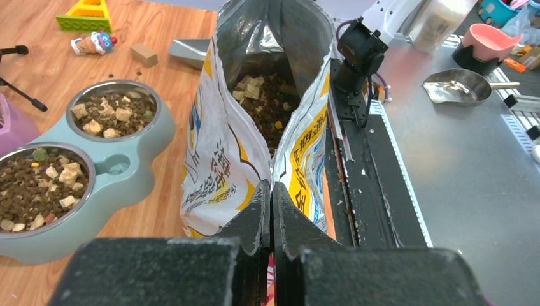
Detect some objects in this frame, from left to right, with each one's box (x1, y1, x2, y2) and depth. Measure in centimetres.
- black tripod: [0, 45, 48, 112]; 51.5 cm
- pink plastic container: [0, 94, 40, 156]; 37.4 cm
- light blue double bowl: [0, 80, 176, 264]; 38.3 cm
- yellow green plastic toy: [56, 0, 112, 34]; 61.1 cm
- small colorful toy: [71, 31, 117, 55]; 53.8 cm
- brown wooden block: [131, 43, 158, 68]; 55.0 cm
- clear plastic bag: [410, 0, 476, 54]; 72.2 cm
- metal scoop: [423, 69, 520, 106]; 71.9 cm
- pink plastic container: [462, 23, 522, 62]; 75.4 cm

